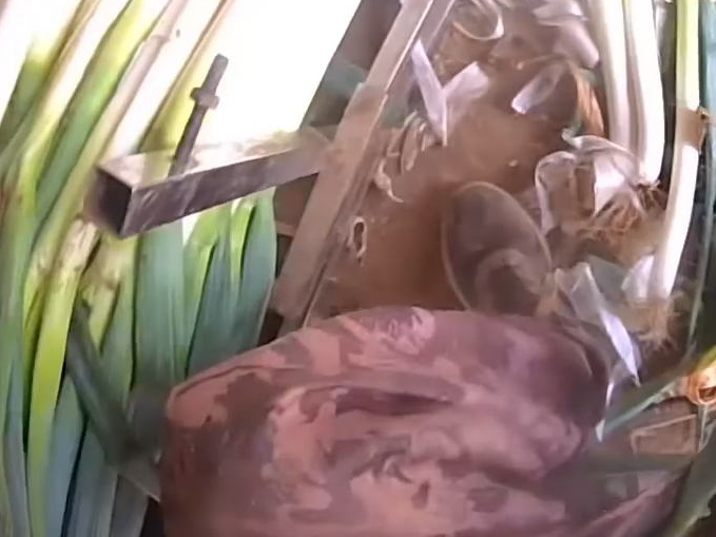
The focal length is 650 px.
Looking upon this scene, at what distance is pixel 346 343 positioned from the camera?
326mm

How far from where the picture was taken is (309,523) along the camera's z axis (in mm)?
245

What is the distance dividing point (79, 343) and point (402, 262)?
1.406 feet

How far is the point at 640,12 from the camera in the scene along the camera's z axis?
543 mm

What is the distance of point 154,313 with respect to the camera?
34.7cm

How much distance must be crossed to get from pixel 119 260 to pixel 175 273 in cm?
3.5

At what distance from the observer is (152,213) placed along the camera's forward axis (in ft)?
0.90

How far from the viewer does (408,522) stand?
0.891ft

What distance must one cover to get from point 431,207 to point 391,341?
1.165 ft

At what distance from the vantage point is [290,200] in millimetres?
550

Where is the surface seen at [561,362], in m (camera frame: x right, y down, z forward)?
(0.149, 0.072, 0.464)

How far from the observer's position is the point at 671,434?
67.1 centimetres

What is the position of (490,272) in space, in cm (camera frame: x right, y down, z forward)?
(12.8, 0.4, 62.2)

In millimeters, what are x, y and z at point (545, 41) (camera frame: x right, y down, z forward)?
(180, -227, 598)

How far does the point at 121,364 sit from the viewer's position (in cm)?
35.4
